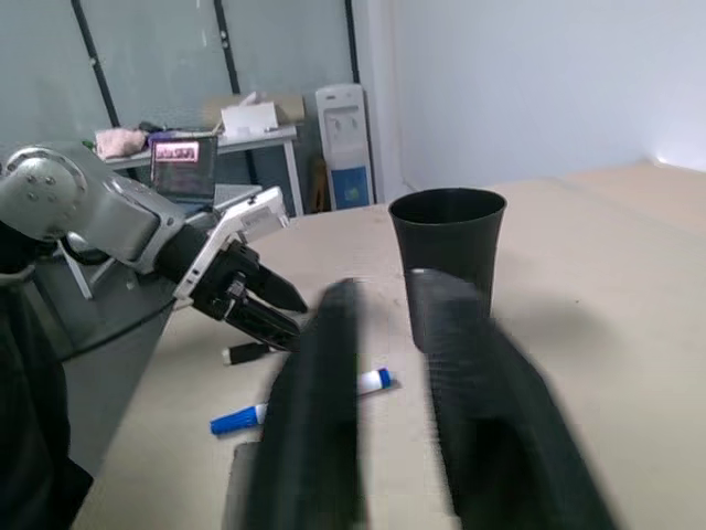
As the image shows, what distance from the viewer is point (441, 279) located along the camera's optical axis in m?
0.088

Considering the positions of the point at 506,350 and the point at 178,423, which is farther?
the point at 178,423

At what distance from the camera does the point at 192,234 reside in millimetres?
347

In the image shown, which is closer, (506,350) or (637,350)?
(506,350)

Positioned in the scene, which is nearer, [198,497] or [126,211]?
[198,497]

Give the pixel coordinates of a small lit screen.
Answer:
[181,150]

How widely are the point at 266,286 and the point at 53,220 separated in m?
0.166

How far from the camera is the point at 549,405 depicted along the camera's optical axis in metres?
0.064

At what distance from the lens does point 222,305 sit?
1.121ft

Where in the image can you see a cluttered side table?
(238,142)

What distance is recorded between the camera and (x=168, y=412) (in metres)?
0.318

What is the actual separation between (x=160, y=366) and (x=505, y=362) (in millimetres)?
351

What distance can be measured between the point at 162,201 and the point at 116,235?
0.050m

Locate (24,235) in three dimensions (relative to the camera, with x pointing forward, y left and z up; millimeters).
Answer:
(303, 228, 21)

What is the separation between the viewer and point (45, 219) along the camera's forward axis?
0.301 m

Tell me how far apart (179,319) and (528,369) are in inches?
16.40

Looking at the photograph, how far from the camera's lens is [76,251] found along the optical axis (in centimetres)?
33.9

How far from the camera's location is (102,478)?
0.271 meters

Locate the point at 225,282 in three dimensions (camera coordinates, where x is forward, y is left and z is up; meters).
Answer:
(0.345, 0.097, -0.013)
